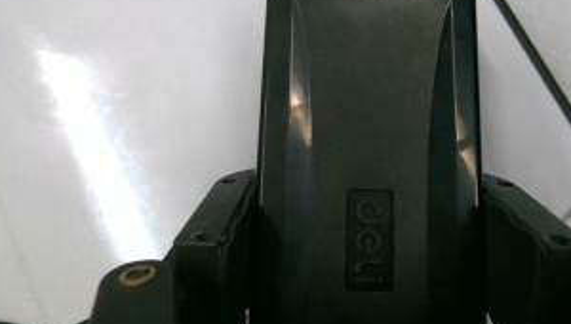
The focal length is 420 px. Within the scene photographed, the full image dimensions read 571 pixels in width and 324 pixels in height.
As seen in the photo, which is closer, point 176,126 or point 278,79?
point 278,79

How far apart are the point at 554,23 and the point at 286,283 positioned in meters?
0.120

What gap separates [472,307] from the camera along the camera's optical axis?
2.79 inches

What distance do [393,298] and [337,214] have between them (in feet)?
0.059

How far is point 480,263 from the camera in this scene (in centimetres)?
7.3

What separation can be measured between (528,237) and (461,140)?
0.023 metres

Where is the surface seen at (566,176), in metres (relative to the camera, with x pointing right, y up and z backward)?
(0.082, -0.004, -0.113)

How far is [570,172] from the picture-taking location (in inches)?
4.46

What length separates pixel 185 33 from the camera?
0.129 metres

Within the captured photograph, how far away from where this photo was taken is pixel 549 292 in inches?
2.30

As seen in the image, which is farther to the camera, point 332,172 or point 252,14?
point 252,14

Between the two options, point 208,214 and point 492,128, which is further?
point 492,128

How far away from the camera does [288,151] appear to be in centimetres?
8.0

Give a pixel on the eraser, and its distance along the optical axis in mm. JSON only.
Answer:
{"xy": [368, 113], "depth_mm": 80}

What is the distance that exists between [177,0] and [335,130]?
0.079m

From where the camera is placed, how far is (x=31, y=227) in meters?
0.120

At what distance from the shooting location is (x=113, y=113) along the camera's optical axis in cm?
12.5

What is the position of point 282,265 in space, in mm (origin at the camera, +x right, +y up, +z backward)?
(0, -19, -76)
